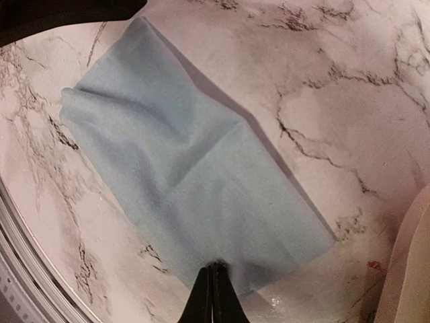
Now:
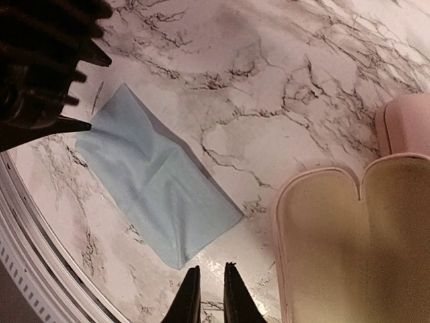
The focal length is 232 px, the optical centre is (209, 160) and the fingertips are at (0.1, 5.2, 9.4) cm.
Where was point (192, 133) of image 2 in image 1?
[262, 98]
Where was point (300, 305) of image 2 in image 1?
out of view
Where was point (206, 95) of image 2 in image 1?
[285, 38]
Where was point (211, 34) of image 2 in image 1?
out of view
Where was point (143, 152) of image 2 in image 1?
[174, 127]
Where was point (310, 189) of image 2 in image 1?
out of view
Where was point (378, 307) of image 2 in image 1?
out of view
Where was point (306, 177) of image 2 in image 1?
out of view
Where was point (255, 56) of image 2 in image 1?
out of view
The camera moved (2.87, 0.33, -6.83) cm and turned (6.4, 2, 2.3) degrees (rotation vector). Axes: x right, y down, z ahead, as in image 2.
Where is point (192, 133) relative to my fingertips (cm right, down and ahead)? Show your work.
Match in image 1: (262, 98)
Lens distortion: small
With the camera's turn undone = (262, 98) rotated by (-6.4, -2, -2.3) degrees = (250, 124)
Parallax in x = 250 - 192 = 58 px
Pixels from centre = 250 - 209 = 41 px
Depth = (focal length · move right - pixels from centre · move ahead) / parallax = (232 · 2.87 - 41 · (-6.83)) / 58 = (665.84 - (-280.03)) / 58 = 945.87 / 58 = 16.3 cm
Right of the camera = (x - centre x) · depth / focal length = (192 - 209) · 16.3 / 232 = -1.2 cm
Down from the camera = (y - centre y) · depth / focal length = (133 - 160) · 16.3 / 232 = -1.9 cm
From the fingertips = (right, down, depth) - fingertips = (-1.2, -1.9, 16.3) - (0.1, 5.2, 9.4) = (-1.3, -7.1, 6.9) cm
Is that point where the fingertips would close? no
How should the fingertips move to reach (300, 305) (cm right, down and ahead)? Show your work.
Match in image 1: out of view, so can't triangulate
Depth ≈ 12.1 cm
Right of the camera ≈ 5.8 cm
Down from the camera ≈ 9.3 cm
From the fingertips = (right, down, depth) - fingertips = (5.8, 9.3, 12.1) - (0.1, 5.2, 9.4) = (5.7, 4.1, 2.7) cm
Is that point where the fingertips would close? no
